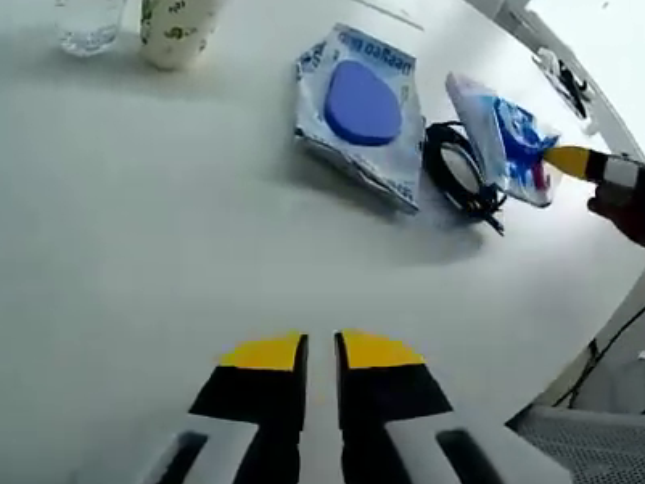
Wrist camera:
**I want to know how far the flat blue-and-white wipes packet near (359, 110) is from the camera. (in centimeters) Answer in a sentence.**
I'd estimate 26.5 centimetres.

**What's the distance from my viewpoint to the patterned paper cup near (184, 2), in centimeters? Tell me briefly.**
Somewhere near 15.4 centimetres.

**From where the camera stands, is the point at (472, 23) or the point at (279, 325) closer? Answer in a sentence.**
It's the point at (279, 325).

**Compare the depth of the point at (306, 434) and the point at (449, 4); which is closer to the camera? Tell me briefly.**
Looks like the point at (306, 434).

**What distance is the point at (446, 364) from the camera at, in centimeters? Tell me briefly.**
About 21.1 centimetres from the camera.

